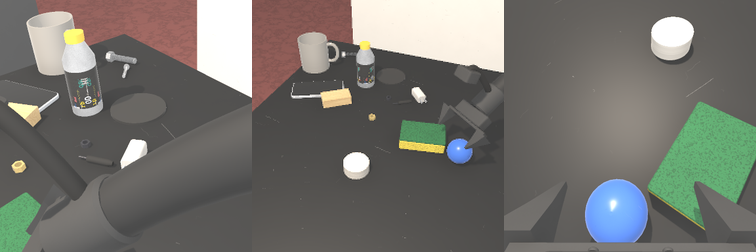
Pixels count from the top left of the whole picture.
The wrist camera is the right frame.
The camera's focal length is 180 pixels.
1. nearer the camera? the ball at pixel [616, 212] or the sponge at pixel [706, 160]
The ball
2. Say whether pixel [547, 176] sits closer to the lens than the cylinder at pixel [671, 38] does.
Yes
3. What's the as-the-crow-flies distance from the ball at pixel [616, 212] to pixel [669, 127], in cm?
12.1 cm
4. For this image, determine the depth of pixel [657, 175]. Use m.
0.165 m
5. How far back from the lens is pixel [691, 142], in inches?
6.9 in
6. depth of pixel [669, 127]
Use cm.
21.8 cm
